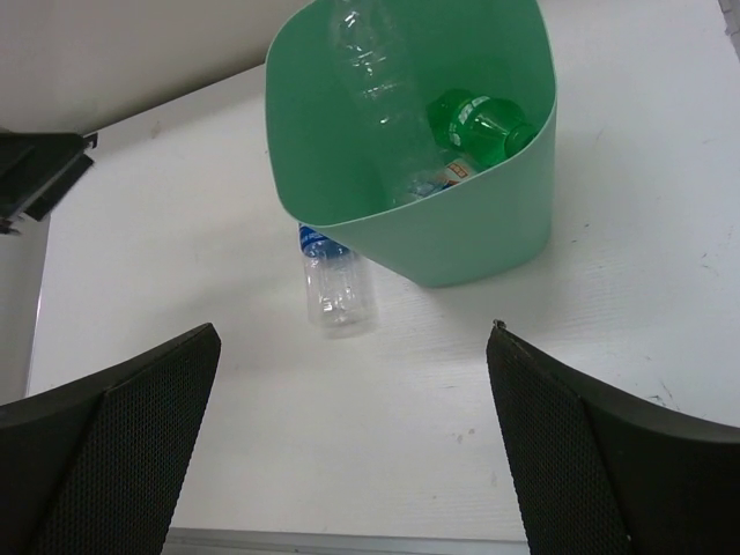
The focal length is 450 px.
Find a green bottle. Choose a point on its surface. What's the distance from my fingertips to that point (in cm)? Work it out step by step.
Where the fingertips would meet: pixel (351, 335), depth ~ 14.9 cm
Green bottle: pixel (487, 127), depth ~ 41.2 cm
Ahead = object depth - fingertip depth = 41.2 - 14.9 = 26.3 cm
Right of the fingertips ~ 11.3 cm
Down from the fingertips ~ -16.0 cm
Total distance = sqrt(ahead**2 + right**2 + down**2) = sqrt(26.3**2 + 11.3**2 + (-16.0)**2) = 32.8 cm
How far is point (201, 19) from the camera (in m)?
0.66
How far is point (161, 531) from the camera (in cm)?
11.2
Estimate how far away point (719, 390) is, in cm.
41.4
